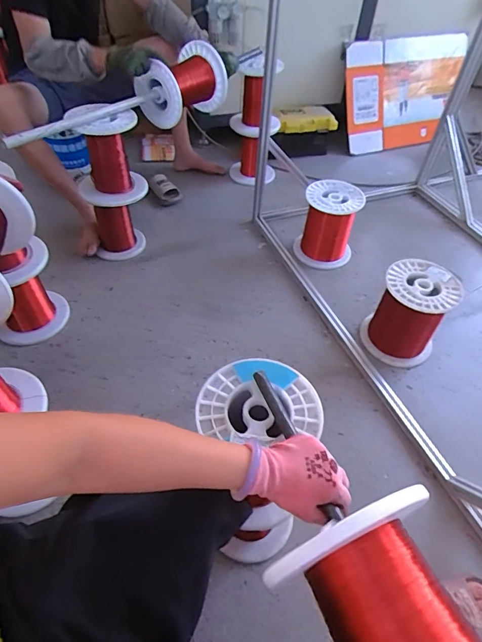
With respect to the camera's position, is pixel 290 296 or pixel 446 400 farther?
pixel 290 296

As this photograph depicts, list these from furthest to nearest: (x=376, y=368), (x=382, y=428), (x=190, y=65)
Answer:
(x=190, y=65) → (x=376, y=368) → (x=382, y=428)

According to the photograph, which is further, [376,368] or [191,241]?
[191,241]

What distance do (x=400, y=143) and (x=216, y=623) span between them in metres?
2.107

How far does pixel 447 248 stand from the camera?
4.818 feet

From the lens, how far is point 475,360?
3.780ft

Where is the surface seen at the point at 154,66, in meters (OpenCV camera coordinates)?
(-0.258, -0.756, 1.157)

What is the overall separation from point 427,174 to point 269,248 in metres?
0.859

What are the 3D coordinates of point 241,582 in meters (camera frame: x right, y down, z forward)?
(0.001, 0.511, 0.760)

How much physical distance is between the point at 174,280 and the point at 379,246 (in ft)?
2.515

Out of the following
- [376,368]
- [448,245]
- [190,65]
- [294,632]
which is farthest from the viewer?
[448,245]

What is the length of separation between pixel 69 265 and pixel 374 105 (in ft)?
5.198

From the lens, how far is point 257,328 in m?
1.199

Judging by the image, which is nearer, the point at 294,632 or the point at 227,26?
the point at 294,632

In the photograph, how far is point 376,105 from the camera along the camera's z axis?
1.885 meters

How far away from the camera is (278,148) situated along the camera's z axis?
178.1 centimetres

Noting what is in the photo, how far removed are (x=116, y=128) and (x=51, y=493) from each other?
1.025 meters

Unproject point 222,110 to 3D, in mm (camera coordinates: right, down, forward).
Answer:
(-85, -937, 1738)

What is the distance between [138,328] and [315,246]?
0.669m

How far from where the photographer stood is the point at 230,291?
1310 mm

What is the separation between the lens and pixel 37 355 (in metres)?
1.101

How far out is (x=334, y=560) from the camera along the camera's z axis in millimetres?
376

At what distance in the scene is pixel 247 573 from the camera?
771 millimetres
